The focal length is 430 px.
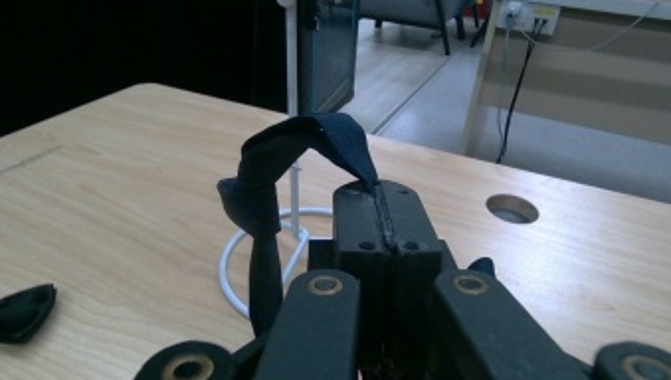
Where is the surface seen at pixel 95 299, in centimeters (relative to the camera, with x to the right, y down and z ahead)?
(-16.8, 7.7, 30.0)

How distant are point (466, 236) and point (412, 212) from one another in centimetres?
30.0

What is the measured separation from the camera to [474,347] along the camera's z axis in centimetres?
5.8

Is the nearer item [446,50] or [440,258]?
[440,258]

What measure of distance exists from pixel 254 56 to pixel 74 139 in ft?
3.083

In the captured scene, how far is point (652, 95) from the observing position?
124.1 cm

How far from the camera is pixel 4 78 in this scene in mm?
1044

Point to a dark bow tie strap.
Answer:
(270, 161)

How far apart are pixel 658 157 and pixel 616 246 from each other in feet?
6.356

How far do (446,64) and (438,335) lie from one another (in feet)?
10.105

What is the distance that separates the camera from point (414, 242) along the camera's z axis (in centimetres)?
8.1

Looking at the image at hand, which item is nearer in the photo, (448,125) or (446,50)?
(448,125)

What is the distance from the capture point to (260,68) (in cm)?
140.3

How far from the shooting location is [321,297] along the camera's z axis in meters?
0.068

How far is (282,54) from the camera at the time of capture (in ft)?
4.791

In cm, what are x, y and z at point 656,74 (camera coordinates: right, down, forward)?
(90.8, -32.8, 120.7)

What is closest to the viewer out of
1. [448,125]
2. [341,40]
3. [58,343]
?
[58,343]

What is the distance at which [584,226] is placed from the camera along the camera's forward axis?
0.395 m
